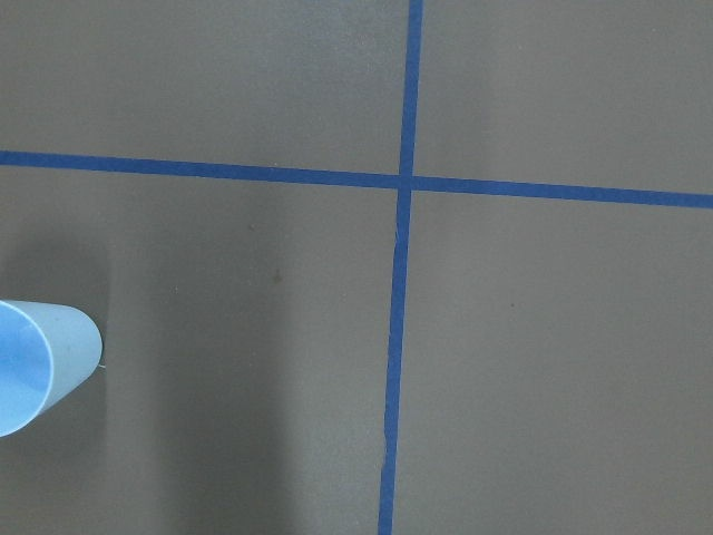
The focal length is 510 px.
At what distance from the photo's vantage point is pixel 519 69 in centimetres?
37.8

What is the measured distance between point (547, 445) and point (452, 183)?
20.6cm

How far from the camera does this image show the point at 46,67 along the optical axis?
1.198 ft

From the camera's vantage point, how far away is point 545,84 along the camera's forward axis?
379 mm

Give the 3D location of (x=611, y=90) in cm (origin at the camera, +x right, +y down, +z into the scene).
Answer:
(18.9, -13.0, 38.1)

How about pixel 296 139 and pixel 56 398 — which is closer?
pixel 56 398

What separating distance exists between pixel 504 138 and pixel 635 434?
241 millimetres

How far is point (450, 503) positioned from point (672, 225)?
264mm

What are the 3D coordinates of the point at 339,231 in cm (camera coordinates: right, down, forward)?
(-1.3, -2.5, 37.4)

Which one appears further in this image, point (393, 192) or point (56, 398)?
point (393, 192)

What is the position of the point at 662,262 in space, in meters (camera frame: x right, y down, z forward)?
(0.228, -0.002, 0.384)

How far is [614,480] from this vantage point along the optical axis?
0.383 metres

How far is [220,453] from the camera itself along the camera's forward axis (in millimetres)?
371

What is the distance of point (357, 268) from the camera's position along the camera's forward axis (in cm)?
37.5

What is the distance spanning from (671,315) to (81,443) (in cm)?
44.2

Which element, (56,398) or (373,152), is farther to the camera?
(373,152)

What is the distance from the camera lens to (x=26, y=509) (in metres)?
0.367

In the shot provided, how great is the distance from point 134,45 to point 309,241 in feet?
0.616

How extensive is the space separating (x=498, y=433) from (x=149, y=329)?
265 mm

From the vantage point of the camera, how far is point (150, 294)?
36.9cm

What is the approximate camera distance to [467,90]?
0.377 meters
